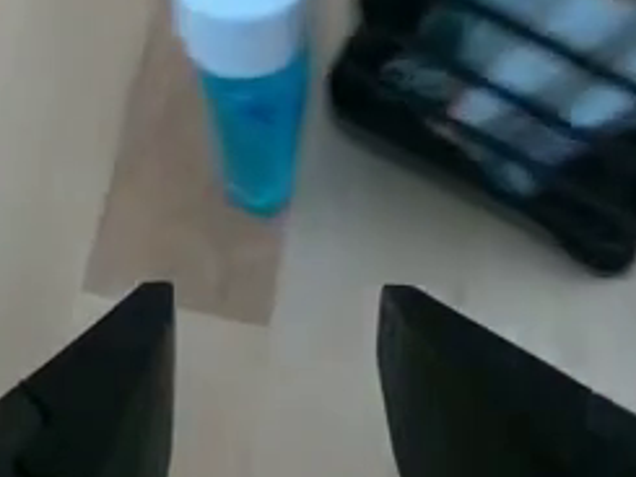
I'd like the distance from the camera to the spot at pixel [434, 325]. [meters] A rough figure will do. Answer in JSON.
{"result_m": 0.09}
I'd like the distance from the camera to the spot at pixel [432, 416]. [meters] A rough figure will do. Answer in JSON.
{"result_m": 0.09}
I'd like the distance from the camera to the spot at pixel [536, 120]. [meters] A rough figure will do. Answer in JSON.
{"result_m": 0.17}
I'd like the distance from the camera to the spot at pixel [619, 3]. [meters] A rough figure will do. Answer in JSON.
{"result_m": 0.14}
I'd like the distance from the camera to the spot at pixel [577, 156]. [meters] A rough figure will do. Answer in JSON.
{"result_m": 0.18}
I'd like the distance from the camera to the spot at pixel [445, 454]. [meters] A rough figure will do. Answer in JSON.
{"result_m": 0.09}
